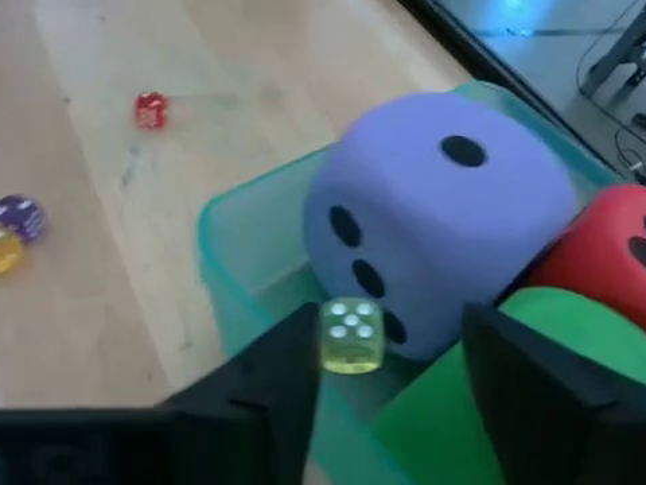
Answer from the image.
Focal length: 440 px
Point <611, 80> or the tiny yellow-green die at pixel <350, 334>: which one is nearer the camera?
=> The tiny yellow-green die at pixel <350, 334>
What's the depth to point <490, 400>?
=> 8.6 cm
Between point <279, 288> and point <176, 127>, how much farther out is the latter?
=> 5.0 cm
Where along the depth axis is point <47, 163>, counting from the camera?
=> 21.5 cm
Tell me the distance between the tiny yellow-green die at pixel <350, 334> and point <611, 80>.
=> 289.9 cm
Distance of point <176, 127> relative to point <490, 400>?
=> 22.3 cm
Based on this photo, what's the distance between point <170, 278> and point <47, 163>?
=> 8.7 cm
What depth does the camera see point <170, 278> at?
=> 19.5 cm
